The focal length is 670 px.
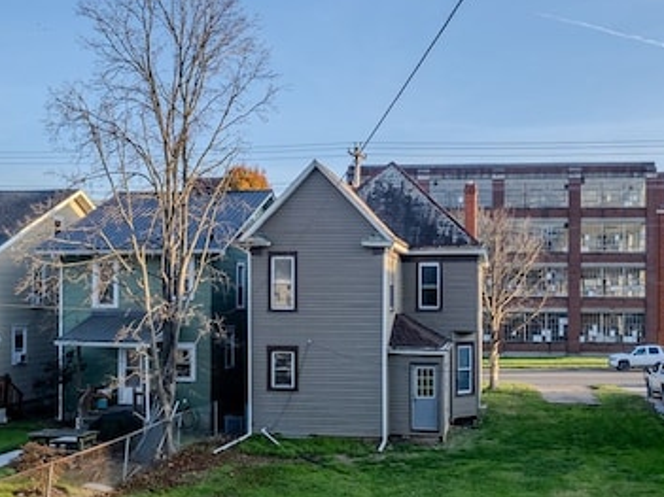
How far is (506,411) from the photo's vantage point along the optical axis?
25656 mm

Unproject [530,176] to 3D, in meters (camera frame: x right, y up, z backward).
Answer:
(17.26, 6.22, -57.08)

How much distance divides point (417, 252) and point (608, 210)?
36511mm

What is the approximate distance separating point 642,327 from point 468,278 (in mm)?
35830

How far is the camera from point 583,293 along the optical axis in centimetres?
5380

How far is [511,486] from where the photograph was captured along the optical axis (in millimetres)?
14996

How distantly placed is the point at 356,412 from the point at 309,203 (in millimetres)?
6786

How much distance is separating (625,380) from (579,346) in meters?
17.8

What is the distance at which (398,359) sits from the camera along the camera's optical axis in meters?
20.8

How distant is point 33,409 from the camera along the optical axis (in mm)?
26961

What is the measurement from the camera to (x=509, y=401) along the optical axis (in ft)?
92.1

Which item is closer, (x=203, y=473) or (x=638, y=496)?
(x=638, y=496)

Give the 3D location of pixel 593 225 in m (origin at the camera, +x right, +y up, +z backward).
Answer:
(21.94, 1.94, -54.47)

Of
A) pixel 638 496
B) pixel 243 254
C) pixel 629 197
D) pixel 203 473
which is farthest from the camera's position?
pixel 629 197

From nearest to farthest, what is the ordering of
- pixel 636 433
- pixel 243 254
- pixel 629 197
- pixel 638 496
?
pixel 638 496
pixel 636 433
pixel 243 254
pixel 629 197

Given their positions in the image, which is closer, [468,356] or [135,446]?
[135,446]

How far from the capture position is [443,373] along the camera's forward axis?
20656mm

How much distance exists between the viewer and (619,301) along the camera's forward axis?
5306cm

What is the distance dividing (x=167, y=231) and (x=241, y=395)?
7.91 metres

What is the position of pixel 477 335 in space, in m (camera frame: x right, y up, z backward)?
(5.36, -3.19, -23.95)

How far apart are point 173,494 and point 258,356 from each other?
687cm

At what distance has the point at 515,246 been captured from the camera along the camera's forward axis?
139 feet

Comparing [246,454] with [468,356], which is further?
[468,356]
